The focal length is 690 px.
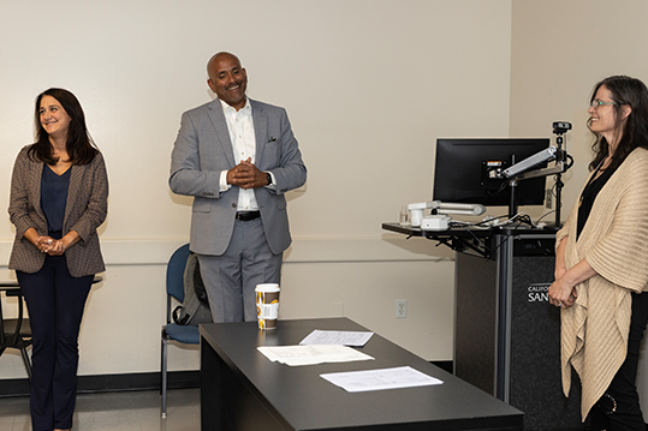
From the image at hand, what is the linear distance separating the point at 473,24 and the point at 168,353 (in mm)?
2929

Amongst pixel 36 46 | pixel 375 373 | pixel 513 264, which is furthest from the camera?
pixel 36 46

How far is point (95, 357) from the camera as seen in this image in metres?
4.17

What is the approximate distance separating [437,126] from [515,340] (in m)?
1.87

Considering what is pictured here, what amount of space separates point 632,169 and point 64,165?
99.7 inches

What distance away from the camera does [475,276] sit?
337 cm

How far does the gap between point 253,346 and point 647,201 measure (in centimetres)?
159

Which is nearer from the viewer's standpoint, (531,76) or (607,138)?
(607,138)

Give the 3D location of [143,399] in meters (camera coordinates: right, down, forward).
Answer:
(-1.06, 1.08, 4.07)

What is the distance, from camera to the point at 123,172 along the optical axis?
419 centimetres

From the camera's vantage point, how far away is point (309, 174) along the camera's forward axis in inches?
174

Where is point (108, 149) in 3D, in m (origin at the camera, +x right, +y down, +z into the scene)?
(-1.30, -0.40, 4.17)

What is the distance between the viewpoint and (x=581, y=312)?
8.91 ft

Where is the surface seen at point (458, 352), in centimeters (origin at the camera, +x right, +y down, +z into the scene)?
(69, 70, 353)

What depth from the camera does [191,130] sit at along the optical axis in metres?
3.34

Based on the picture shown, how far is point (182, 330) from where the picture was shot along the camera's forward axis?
374 cm

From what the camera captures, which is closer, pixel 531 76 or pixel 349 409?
pixel 349 409

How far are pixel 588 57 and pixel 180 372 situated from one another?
120 inches

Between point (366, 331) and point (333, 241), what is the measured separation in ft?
7.25

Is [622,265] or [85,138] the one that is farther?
[85,138]

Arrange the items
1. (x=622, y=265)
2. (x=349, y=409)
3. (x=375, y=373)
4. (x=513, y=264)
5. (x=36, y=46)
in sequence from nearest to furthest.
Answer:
1. (x=349, y=409)
2. (x=375, y=373)
3. (x=622, y=265)
4. (x=513, y=264)
5. (x=36, y=46)

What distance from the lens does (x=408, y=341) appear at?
4.57 meters

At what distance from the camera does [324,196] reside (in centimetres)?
445
